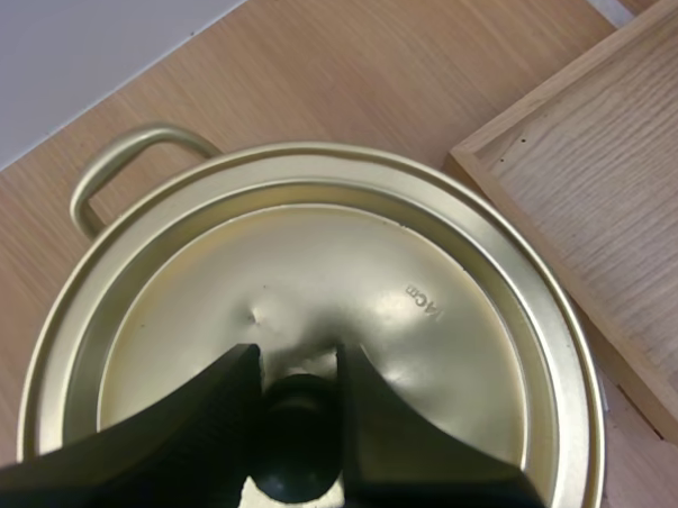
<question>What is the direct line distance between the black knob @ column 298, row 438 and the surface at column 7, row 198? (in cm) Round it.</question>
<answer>Looks like 23 centimeters.</answer>
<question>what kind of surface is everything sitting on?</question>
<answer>a light wood-grain surface</answer>
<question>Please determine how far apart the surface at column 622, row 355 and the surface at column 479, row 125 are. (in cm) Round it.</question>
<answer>It's about 13 centimeters.</answer>
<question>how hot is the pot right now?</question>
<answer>can't tell from a photo</answer>
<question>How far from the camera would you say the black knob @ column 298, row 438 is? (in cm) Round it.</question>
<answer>Estimated at 11 centimeters.</answer>
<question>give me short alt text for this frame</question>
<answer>Gripper over the knob of a gold pot lid</answer>
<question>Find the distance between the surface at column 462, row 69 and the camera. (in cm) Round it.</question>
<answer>23 centimeters or so.</answer>
